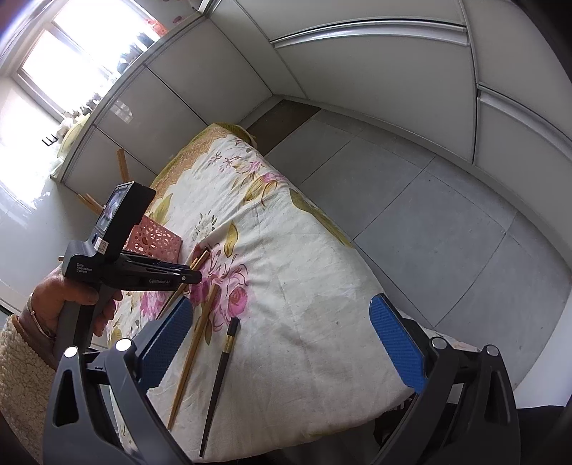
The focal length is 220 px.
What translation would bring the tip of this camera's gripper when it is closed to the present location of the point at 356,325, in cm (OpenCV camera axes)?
(5.8, 3.4, 2.8)

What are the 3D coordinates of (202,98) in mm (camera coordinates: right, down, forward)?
(-418, -728, 944)

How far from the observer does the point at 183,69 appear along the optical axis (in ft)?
2.582

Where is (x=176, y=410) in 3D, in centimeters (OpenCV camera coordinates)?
(-14.3, 23.6, 20.4)

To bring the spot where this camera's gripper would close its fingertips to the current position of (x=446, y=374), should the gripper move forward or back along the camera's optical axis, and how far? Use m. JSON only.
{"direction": "back", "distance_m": 0.083}

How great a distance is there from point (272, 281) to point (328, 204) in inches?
18.22

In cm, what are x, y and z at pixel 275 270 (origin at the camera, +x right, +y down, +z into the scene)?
(-0.7, 3.5, 22.9)

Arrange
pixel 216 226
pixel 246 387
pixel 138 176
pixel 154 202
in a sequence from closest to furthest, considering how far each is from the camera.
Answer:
pixel 246 387 < pixel 216 226 < pixel 154 202 < pixel 138 176

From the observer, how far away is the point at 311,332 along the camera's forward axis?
0.175 metres

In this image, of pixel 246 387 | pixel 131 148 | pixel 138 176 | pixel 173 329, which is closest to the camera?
pixel 173 329

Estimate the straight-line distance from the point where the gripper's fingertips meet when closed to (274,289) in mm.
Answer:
90

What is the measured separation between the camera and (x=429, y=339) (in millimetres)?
67

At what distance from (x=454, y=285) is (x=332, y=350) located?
384 millimetres

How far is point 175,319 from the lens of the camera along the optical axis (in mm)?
89

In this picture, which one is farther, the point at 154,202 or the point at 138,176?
the point at 138,176

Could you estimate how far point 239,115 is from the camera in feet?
3.625

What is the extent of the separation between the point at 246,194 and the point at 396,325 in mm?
278

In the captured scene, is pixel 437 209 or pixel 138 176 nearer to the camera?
pixel 437 209

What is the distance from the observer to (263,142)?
1.022m

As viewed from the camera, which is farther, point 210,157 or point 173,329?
point 210,157

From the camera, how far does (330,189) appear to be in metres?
0.661

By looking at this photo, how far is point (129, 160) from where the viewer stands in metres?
0.942

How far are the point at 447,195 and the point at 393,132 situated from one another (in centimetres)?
30.1

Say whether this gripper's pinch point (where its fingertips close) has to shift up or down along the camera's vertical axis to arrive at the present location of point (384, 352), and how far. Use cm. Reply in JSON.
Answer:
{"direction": "down", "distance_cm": 5.0}

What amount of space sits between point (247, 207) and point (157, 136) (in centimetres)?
101.9

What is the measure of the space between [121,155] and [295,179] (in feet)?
1.957

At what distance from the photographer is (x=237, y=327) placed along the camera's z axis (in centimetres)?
22.2
